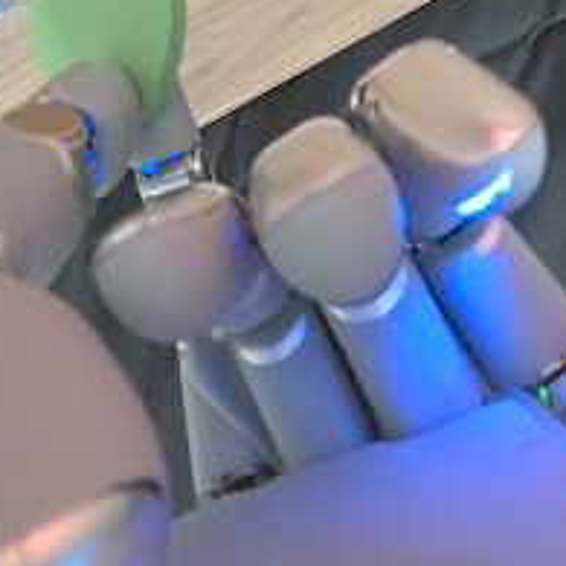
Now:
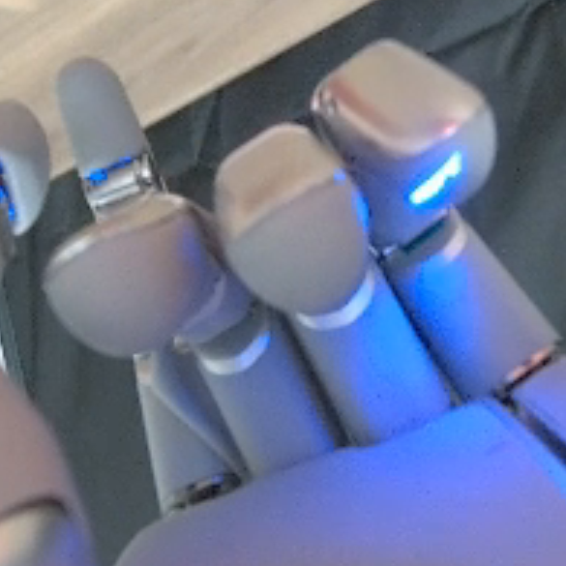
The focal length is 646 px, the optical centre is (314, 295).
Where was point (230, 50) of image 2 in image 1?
[248, 73]
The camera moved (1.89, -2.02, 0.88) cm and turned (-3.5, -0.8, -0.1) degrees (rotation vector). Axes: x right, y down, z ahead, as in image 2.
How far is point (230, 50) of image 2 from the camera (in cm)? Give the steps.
Same point in image 1: (248, 73)
Lens distortion: small, but non-square pixels can throw off triangulation
Estimated depth ≈ 48.6 cm
